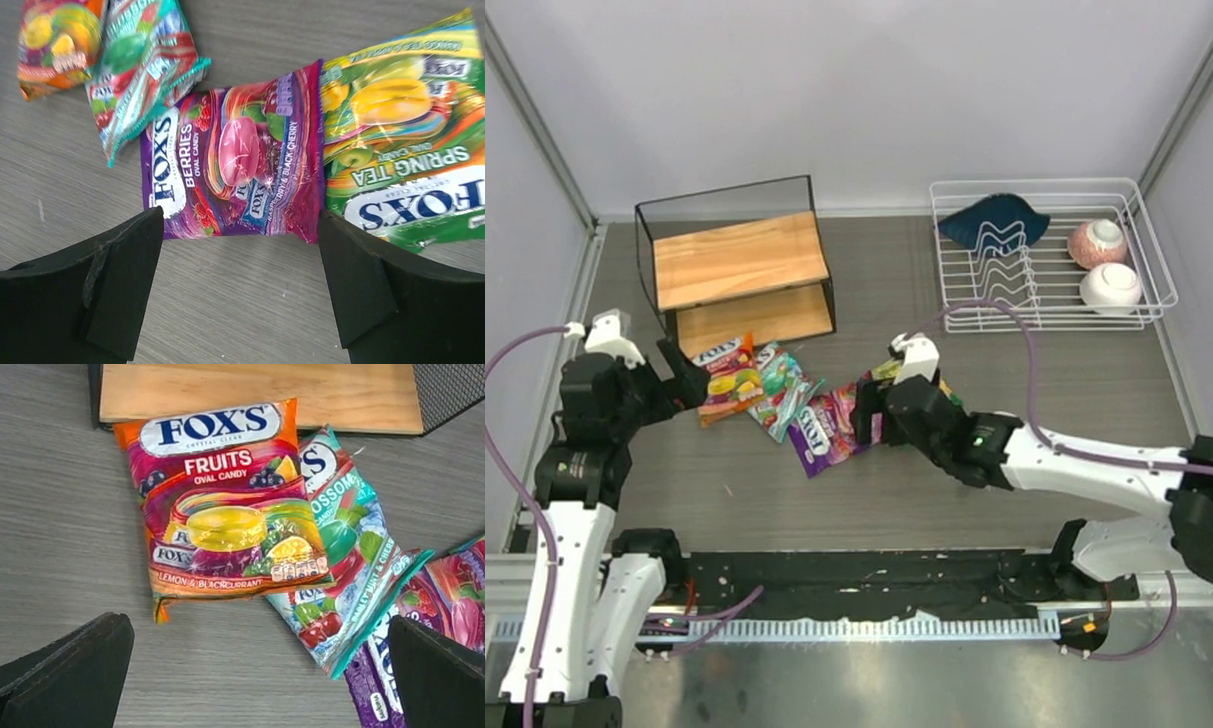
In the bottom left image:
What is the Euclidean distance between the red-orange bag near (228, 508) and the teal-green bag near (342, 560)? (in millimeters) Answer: The distance separating the red-orange bag near (228, 508) and the teal-green bag near (342, 560) is roughly 102 mm.
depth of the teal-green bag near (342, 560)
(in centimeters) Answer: The teal-green bag near (342, 560) sits 34.1 cm from the camera.
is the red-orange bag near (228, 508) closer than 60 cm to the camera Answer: Yes
